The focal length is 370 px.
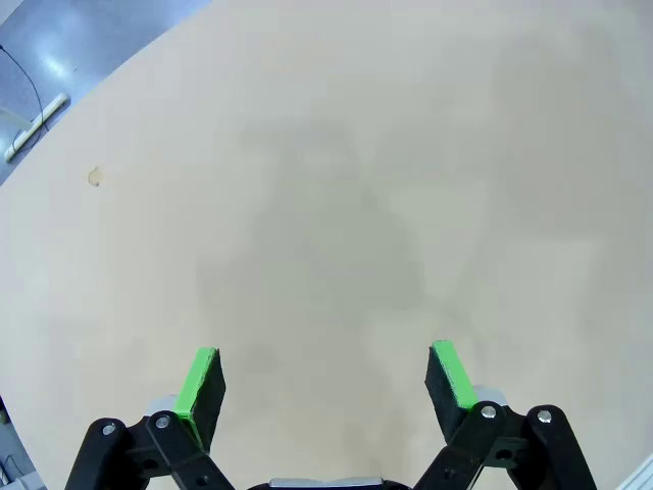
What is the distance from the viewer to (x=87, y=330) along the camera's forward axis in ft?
0.893

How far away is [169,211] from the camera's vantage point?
275 millimetres

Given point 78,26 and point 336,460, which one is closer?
point 336,460

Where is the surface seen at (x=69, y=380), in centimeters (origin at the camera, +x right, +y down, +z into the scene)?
(-23.5, 11.8, 26.9)

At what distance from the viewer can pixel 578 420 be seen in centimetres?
22.0

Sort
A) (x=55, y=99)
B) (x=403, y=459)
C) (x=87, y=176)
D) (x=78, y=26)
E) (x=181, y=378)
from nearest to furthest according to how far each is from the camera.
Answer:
1. (x=403, y=459)
2. (x=181, y=378)
3. (x=87, y=176)
4. (x=55, y=99)
5. (x=78, y=26)

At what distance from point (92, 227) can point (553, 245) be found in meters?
0.379

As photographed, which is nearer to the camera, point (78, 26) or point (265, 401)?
point (265, 401)

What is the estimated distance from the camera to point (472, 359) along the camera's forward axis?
23.7 cm

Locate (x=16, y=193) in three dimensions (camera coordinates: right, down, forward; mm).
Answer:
(-340, -64, 303)

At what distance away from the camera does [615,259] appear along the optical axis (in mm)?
231

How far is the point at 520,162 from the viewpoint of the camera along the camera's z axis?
0.249m

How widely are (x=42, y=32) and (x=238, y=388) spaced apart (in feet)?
8.654

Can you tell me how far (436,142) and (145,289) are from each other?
0.823 ft

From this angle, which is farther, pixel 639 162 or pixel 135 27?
pixel 135 27

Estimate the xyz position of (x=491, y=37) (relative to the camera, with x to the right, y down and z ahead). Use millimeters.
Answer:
(145, -188, 264)

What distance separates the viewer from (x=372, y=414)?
240 millimetres

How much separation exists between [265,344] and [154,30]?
1750 mm

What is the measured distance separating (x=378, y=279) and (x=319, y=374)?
7.7 centimetres

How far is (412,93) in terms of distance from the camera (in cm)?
26.5

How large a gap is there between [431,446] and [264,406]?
0.405 ft

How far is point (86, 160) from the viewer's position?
293mm

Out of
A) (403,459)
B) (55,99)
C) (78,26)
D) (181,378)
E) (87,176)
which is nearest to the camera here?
(403,459)
